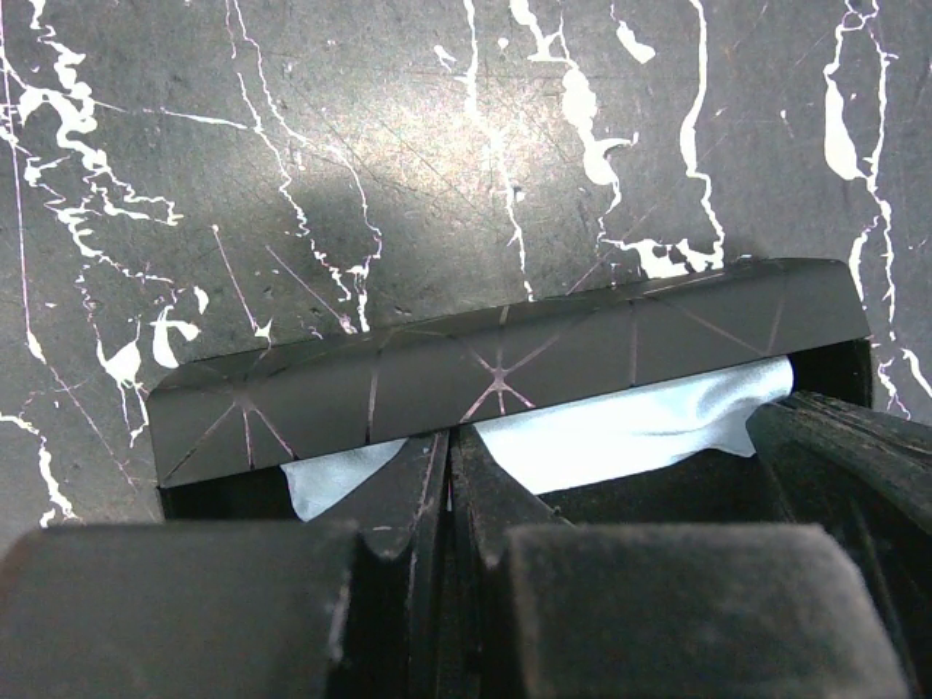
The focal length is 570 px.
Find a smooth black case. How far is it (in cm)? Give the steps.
Pixel: (511, 366)
Opposite edges: (150, 431), (851, 281)
Apparent size = sqrt((851 - 150)^2 + (431 - 281)^2) = 717 px
Real size ≈ 15.8 cm
Distance = focal length * real size / apparent size = 570 * 15.8 / 717 = 12.6 cm
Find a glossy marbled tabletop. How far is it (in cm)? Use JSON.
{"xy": [439, 147], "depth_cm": 13.8}
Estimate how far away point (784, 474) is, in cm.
13.1
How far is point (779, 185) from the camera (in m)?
0.15
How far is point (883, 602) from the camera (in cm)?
10.6
